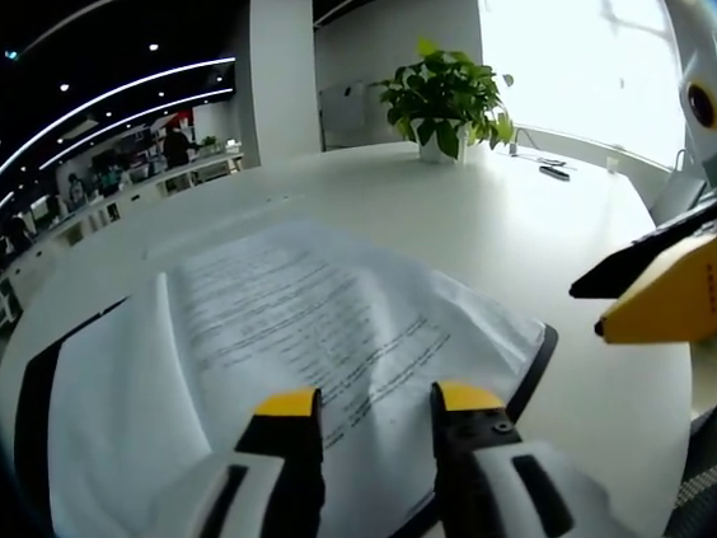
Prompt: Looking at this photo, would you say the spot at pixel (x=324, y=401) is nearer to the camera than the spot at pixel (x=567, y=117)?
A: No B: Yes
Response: B

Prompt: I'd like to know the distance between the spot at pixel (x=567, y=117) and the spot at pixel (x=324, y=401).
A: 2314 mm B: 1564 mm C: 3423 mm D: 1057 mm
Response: A

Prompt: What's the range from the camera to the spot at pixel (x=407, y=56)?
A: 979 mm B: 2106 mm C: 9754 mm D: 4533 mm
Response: B

